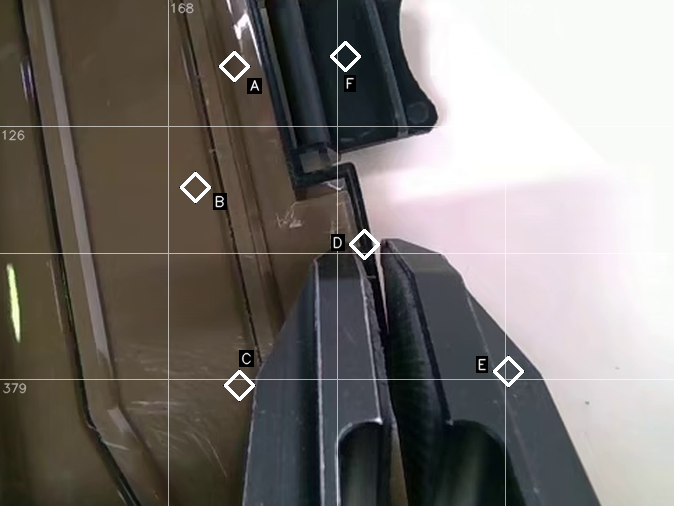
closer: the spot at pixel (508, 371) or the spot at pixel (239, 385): the spot at pixel (508, 371)
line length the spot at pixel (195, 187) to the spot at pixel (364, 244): 1.2 inches
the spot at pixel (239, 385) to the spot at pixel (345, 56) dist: 2.3 inches
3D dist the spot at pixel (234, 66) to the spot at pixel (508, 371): 2.7 inches
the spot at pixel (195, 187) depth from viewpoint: 3.7 inches
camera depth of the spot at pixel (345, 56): 3.7 inches
